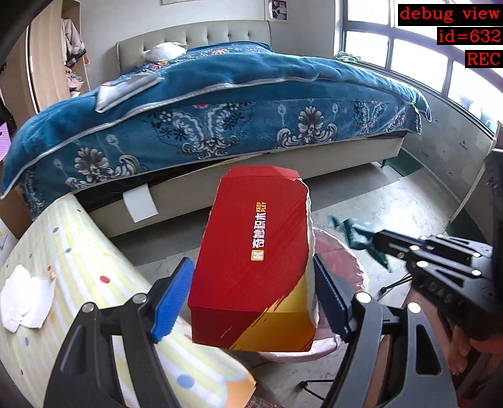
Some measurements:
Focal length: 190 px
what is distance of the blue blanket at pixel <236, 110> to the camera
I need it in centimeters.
40.0 cm
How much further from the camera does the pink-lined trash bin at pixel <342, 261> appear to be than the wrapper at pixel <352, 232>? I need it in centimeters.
20.1 cm
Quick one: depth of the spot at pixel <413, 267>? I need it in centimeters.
9.3 cm
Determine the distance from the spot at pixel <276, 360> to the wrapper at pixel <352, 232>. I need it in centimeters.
23.9 cm
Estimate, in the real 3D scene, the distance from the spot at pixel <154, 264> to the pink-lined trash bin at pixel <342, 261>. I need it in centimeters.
60.7 cm
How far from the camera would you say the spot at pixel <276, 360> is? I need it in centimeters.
23.9 cm
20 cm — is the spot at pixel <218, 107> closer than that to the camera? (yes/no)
No
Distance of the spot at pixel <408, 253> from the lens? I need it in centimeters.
10.9 cm
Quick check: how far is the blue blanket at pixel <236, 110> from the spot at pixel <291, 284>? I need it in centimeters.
41.2 cm
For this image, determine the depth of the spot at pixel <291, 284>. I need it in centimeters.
9.7 cm
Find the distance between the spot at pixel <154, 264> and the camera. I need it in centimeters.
62.2 cm
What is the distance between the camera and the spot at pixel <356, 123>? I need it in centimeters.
55.6 cm
